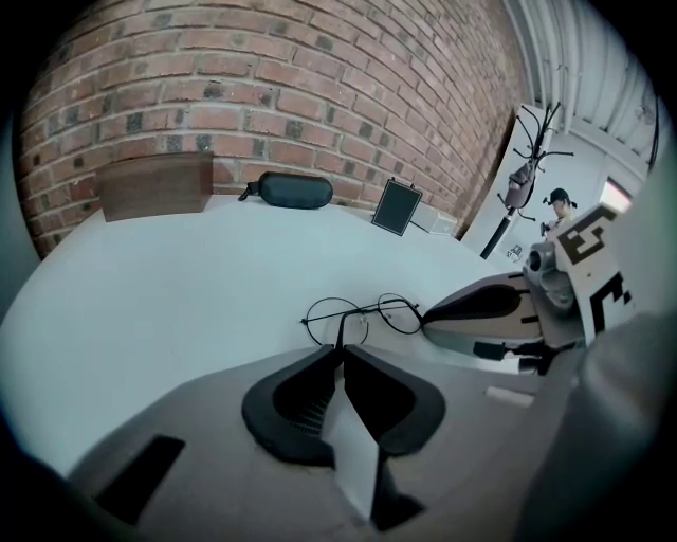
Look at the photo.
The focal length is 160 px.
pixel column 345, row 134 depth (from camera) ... 351mm
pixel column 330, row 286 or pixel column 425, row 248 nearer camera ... pixel column 330, row 286
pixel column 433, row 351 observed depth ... 142mm
